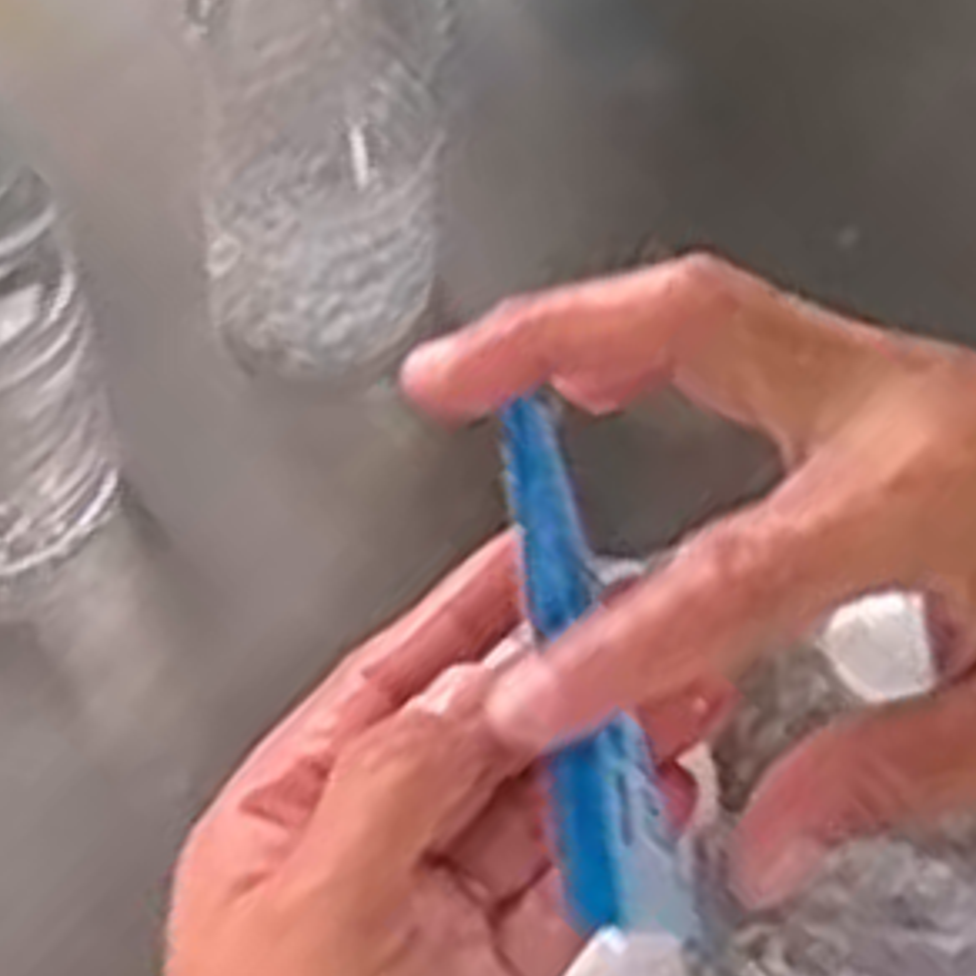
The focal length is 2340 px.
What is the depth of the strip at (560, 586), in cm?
39.4
